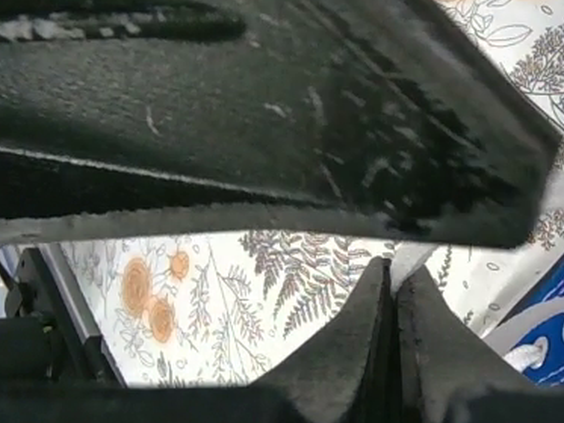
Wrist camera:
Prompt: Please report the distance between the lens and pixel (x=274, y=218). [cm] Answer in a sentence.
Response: Pixel (x=274, y=218) has a depth from the camera of 7.3 cm.

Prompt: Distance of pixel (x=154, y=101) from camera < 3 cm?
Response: no

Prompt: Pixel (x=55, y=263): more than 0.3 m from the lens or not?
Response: yes

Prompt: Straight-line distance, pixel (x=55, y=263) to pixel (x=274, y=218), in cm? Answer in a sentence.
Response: Pixel (x=55, y=263) and pixel (x=274, y=218) sit about 52.1 cm from each other.

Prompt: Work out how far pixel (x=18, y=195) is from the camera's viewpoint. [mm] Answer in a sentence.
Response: The range from the camera to pixel (x=18, y=195) is 78 mm.

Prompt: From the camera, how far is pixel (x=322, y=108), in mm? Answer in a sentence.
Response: Relative to the camera, pixel (x=322, y=108) sits at a depth of 64 mm.

